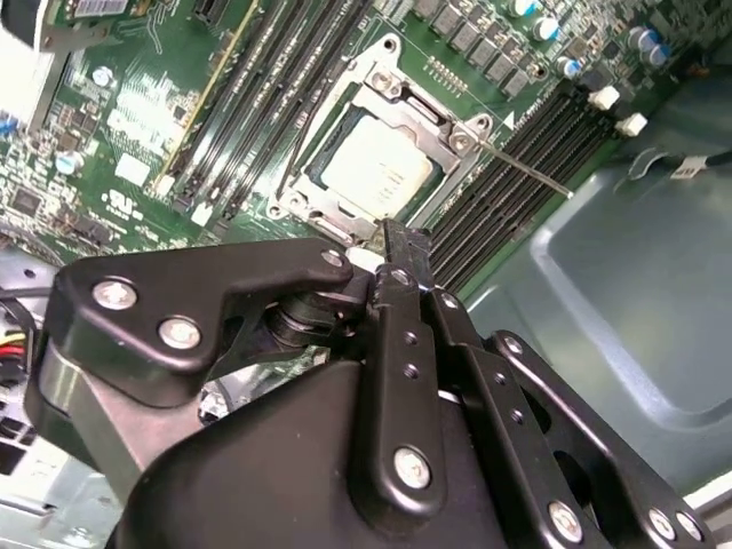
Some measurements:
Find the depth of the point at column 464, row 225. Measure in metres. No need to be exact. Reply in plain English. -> In camera coordinates, the point at column 464, row 225 has a depth of 0.24 metres.
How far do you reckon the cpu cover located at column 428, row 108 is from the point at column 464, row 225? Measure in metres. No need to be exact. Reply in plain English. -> The direct distance between the cpu cover located at column 428, row 108 and the point at column 464, row 225 works out to 0.07 metres.
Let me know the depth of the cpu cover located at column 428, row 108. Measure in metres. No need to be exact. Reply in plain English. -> The distance between the camera and the cpu cover located at column 428, row 108 comes out to 0.20 metres.
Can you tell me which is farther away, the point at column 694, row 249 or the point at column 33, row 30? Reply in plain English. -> Looking at the point at column 694, row 249 and the point at column 33, row 30, the one further back is the point at column 694, row 249.
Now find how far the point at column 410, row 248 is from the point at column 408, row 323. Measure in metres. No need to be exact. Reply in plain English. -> The Euclidean distance from the point at column 408, row 323 to the point at column 410, row 248 measures 0.05 metres.
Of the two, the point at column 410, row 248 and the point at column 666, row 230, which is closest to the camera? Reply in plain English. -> From the camera's viewpoint, the closer of the point at column 410, row 248 and the point at column 666, row 230 is the point at column 410, row 248.
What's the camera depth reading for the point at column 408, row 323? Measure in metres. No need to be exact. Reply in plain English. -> From the viewpoint of this photo, the point at column 408, row 323 is 0.10 metres away.
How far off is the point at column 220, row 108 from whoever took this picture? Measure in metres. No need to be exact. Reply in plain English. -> The point at column 220, row 108 sits 0.20 metres from the camera.
